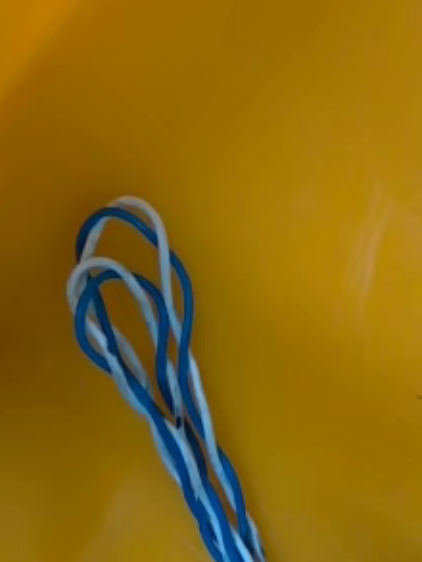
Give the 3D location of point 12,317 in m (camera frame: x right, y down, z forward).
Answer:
(-0.025, 0.005, 0.098)

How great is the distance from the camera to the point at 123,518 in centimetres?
10.3

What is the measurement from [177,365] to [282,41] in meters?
0.041

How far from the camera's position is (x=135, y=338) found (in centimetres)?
9.6

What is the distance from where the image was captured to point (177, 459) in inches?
3.87

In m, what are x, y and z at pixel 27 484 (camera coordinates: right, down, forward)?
(-0.024, 0.027, 0.104)

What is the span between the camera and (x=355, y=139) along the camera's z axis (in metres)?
0.089

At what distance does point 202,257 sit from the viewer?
0.309 ft

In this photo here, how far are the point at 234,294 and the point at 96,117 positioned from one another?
27mm

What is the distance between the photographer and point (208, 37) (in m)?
0.088

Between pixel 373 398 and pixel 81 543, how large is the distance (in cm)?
4.5

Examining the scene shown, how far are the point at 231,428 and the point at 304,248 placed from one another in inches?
1.00

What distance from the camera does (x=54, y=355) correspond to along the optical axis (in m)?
0.099

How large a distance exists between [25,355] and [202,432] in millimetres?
25

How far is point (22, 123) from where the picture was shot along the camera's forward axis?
0.305 feet

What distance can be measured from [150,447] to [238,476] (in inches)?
0.48

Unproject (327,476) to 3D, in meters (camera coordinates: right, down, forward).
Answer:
(0.015, 0.026, 0.099)

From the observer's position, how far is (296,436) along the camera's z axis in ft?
0.321
